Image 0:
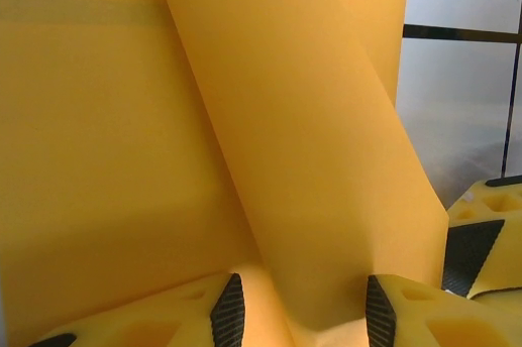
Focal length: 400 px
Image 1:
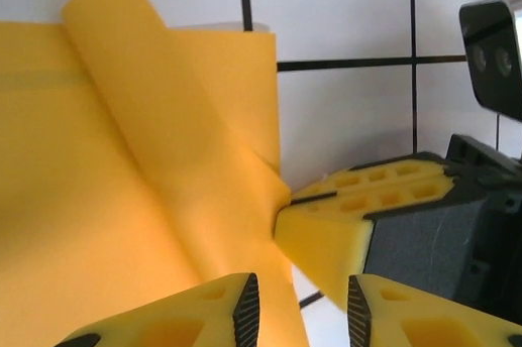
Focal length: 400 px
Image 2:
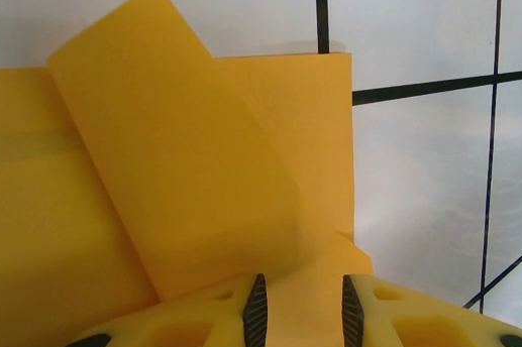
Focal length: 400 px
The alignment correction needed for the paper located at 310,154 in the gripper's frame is 0.2 cm right and 2.7 cm up.
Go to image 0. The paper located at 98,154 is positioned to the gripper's left.
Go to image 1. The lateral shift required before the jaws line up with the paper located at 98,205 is 5.9 cm left.
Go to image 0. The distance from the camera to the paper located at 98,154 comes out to 7.0 cm.
